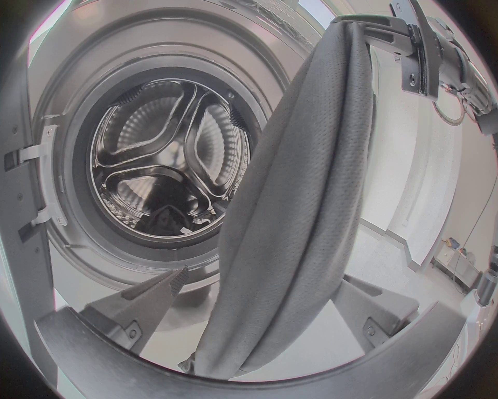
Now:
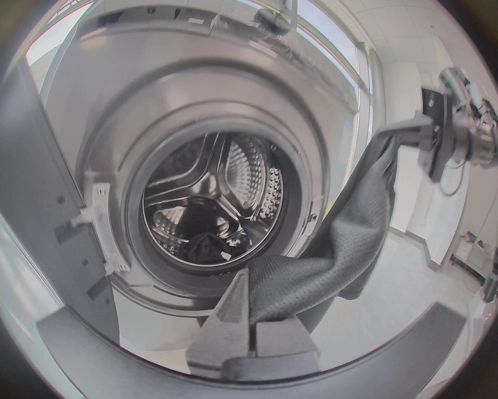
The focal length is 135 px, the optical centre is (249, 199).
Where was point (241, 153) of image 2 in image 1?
[215, 124]
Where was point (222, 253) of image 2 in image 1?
[182, 229]
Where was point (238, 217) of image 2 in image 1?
[208, 195]
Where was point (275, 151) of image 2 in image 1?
[234, 102]
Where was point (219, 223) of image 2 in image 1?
[188, 200]
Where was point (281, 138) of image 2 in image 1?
[238, 82]
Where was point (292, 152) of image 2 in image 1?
[253, 100]
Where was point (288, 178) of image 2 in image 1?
[252, 137]
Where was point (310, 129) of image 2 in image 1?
[278, 82]
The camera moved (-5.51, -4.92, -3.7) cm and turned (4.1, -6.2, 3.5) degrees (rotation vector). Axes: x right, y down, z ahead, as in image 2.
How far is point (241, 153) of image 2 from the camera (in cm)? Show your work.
In image 1: (215, 124)
Lens distortion: too large to triangulate
Estimated depth: about 49.4 cm
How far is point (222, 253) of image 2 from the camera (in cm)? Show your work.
In image 1: (182, 229)
Lens distortion: too large to triangulate
Estimated depth: about 39.1 cm
